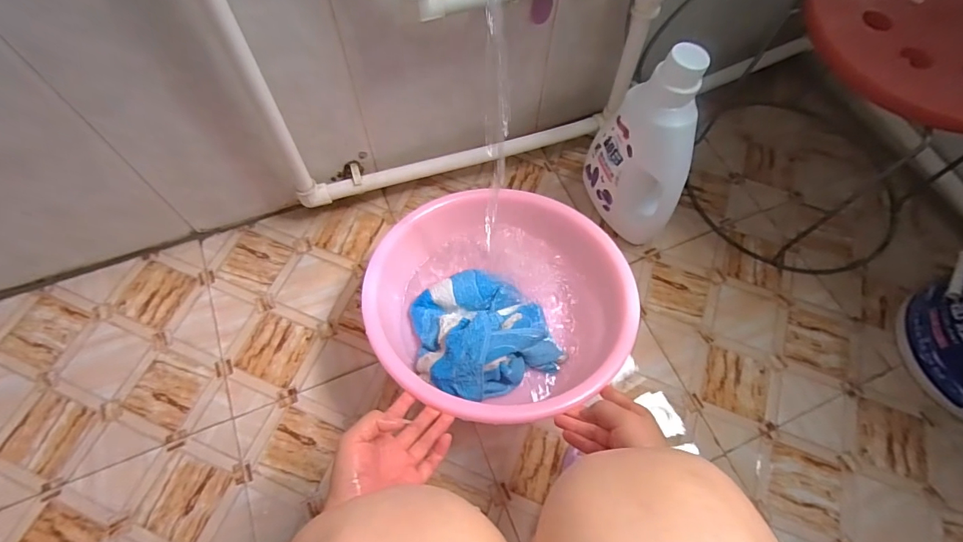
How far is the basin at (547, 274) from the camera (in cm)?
59.3
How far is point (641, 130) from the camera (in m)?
0.60
